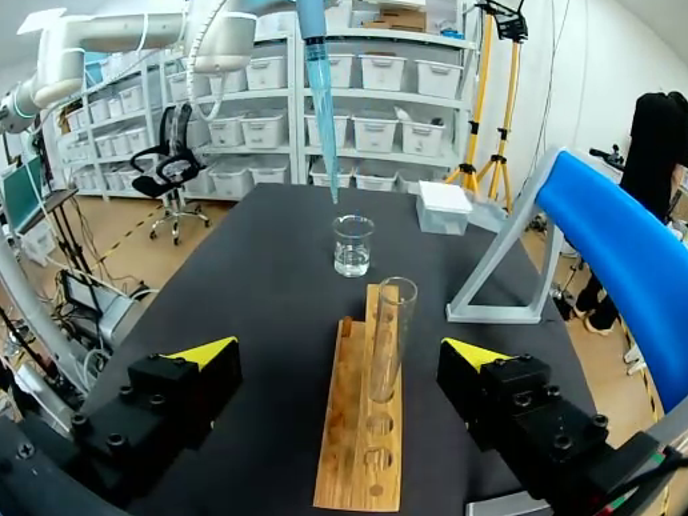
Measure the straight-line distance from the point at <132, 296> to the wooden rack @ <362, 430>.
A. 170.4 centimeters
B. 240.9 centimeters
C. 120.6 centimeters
A
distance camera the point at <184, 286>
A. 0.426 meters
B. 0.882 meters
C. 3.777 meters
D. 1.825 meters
A
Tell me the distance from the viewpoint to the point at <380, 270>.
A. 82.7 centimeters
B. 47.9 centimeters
B
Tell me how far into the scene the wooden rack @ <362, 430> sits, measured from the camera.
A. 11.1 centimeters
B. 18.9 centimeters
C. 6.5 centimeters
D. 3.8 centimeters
B
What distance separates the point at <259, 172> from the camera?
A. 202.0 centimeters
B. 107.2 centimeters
A
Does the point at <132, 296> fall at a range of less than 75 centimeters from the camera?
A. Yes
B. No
B
